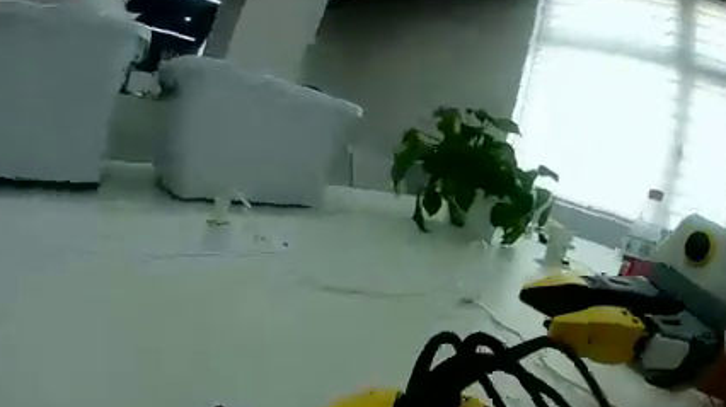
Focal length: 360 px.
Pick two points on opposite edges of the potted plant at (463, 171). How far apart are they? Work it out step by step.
True span ≈ 36.7 cm
Edge pixels: (394, 160), (536, 184)
Apparent span = √((536 − 394)² + (184 − 160)²) = 144 px
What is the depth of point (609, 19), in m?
2.10
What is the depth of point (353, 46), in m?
3.66
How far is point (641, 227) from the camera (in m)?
0.61
